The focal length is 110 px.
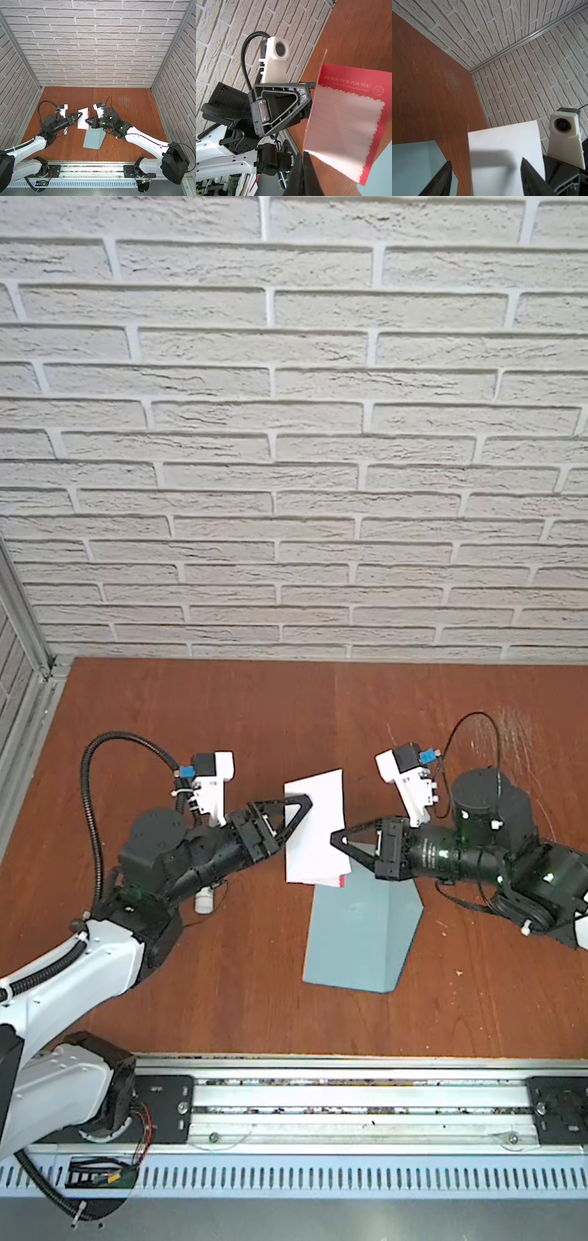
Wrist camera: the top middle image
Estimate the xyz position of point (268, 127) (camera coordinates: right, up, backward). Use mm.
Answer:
(-32, -36, -147)

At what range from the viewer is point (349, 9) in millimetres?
455

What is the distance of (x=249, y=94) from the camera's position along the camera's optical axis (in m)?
0.166

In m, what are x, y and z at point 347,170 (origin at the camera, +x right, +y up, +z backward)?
(0.049, -0.063, -0.099)

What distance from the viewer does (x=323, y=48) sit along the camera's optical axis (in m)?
0.528

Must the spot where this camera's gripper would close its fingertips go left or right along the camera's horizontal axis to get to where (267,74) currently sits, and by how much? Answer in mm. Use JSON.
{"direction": "left", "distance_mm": 50}

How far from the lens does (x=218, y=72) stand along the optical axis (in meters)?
0.537

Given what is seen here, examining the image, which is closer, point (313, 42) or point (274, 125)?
point (274, 125)

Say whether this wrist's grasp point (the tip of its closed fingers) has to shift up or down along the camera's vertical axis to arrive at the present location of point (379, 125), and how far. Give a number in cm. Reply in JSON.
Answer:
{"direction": "up", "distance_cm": 2.6}

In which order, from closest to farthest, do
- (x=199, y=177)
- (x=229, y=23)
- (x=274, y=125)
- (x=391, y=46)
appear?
(x=274, y=125) → (x=391, y=46) → (x=199, y=177) → (x=229, y=23)

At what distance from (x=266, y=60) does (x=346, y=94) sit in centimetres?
13.6

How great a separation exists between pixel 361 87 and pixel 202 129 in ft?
2.391

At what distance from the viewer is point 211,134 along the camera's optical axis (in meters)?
0.266

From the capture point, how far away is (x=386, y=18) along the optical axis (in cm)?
30.2

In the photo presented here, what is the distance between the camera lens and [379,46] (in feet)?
0.969

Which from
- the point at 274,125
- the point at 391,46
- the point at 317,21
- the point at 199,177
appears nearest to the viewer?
the point at 274,125

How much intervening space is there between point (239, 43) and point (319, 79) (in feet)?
1.791

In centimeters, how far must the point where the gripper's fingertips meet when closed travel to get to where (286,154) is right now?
37.9

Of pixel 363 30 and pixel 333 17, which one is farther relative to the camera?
pixel 333 17

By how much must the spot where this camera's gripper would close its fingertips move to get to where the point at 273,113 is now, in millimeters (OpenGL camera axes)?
(-33, 30, -54)

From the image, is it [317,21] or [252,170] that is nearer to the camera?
[252,170]

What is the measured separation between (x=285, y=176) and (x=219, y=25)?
0.657 m

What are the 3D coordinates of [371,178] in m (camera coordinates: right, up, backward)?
(0.166, -0.162, -0.227)

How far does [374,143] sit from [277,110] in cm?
11.3

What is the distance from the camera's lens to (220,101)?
0.647 ft

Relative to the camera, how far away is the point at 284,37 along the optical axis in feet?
1.959

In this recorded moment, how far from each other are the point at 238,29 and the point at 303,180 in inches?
24.22
